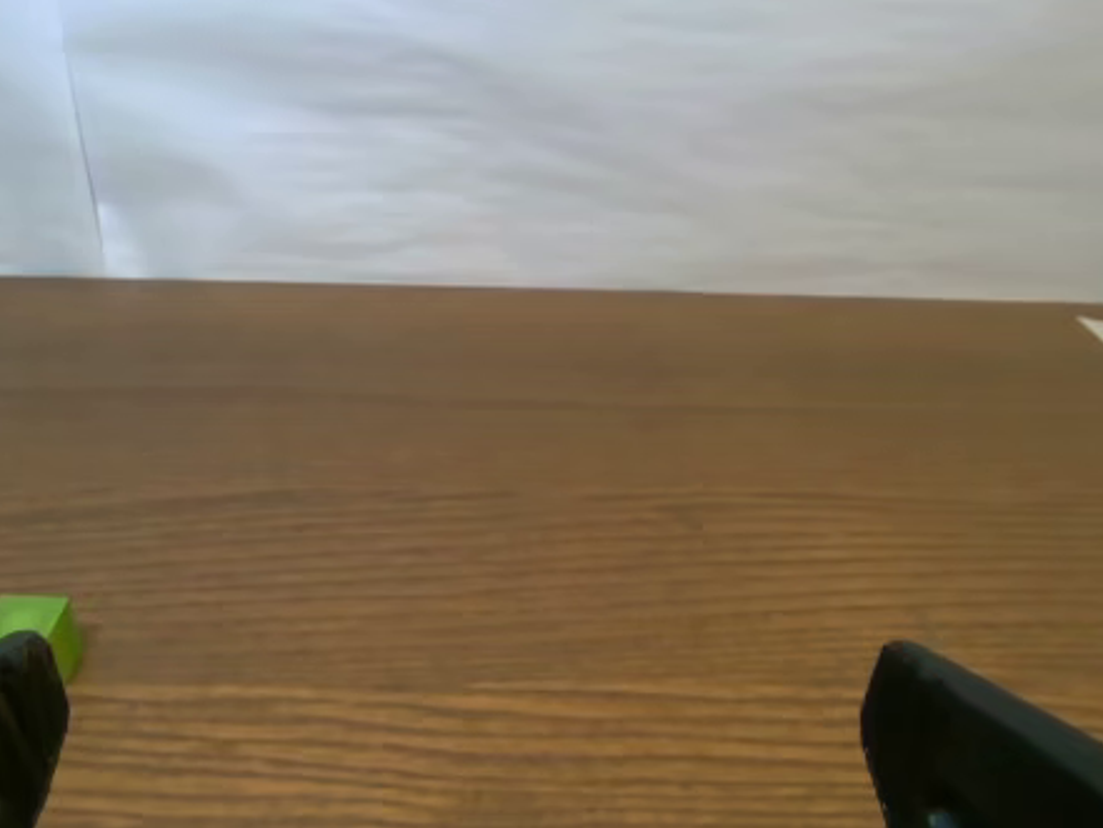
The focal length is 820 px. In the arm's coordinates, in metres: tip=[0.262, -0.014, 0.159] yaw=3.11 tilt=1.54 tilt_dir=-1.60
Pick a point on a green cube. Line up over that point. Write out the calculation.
Green cube: pixel (21, 611)
Where the gripper would land: below the picture
Error right in the picture ≈ -0.162 m
Error up in the picture ≈ 0.155 m
Picture right, in the arm's axes = (cos(yaw), sin(yaw)) = (cos(3.11), sin(3.11)) = (-1.000, 0.032)
Picture up, in the arm's axes = (-sin(yaw), cos(yaw)) = (-0.032, -1.000)
Move = error right × picture right + error up × picture up = -0.162 × (-1.000, 0.032) + 0.155 × (-0.032, -1.000) = (0.157, -0.160) m
New position = tip + move = (0.262, -0.014) + (0.157, -0.160) = (0.419, -0.174) m
Distance to move = √(0.157² + (-0.160)²) = 0.224 m
Already lined up (within 0.02 m)? 0.224 ≥ 0.02, so no
